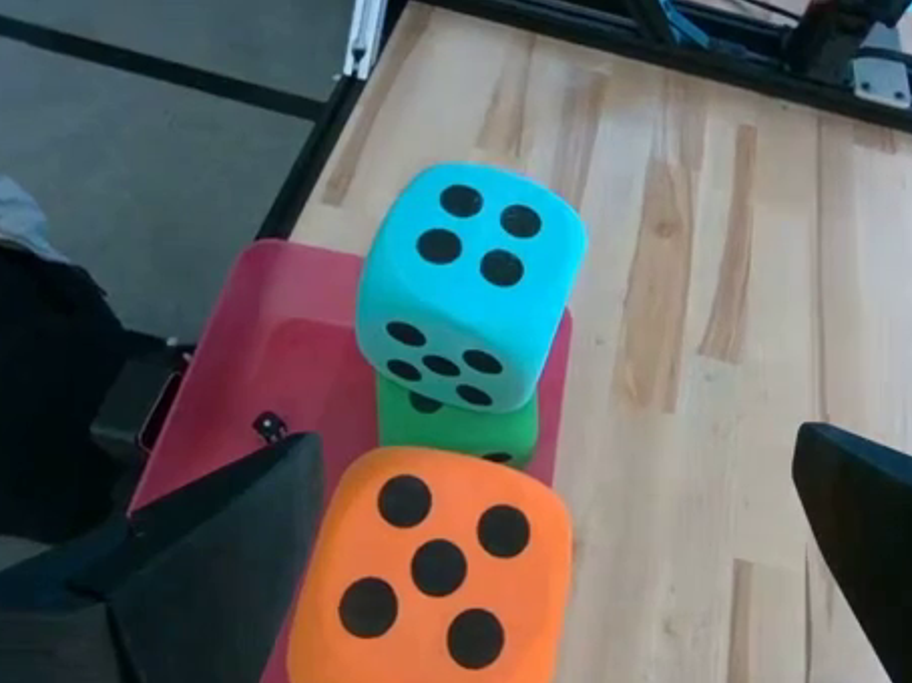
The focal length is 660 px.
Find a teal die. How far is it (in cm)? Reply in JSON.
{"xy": [473, 276], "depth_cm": 24.9}
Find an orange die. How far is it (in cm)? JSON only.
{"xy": [436, 579], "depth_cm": 19.6}
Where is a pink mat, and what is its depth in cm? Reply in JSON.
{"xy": [256, 378], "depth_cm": 38.1}
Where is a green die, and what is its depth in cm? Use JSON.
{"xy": [452, 422], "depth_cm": 30.5}
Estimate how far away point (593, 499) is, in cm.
38.2
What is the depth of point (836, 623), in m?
0.366
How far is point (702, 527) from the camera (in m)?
0.382
